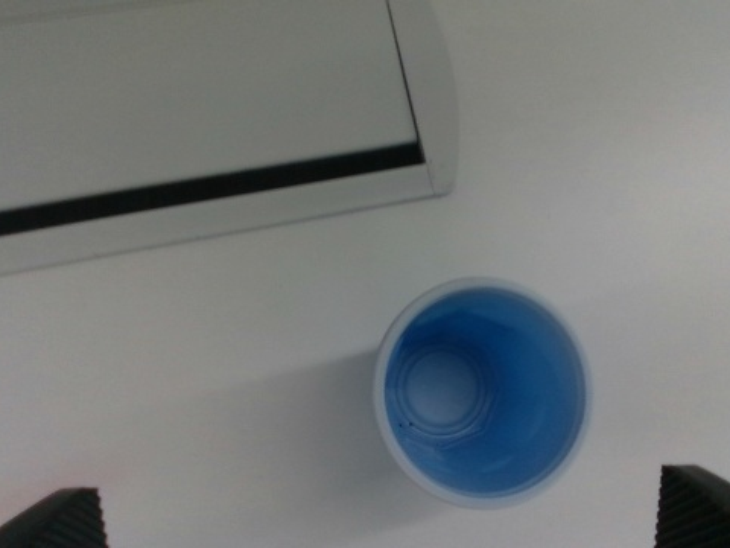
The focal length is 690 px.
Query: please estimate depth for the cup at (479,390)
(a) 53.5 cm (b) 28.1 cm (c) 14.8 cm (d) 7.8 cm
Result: (b) 28.1 cm
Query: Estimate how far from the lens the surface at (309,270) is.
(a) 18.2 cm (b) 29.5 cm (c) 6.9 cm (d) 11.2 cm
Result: (b) 29.5 cm
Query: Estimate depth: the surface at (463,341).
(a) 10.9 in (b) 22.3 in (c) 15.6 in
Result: (a) 10.9 in
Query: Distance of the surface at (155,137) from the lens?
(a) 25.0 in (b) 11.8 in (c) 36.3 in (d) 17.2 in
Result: (b) 11.8 in
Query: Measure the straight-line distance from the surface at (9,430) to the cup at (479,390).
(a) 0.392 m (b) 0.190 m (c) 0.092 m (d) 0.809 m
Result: (b) 0.190 m
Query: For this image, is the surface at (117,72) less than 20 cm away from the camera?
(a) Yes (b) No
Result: (b) No
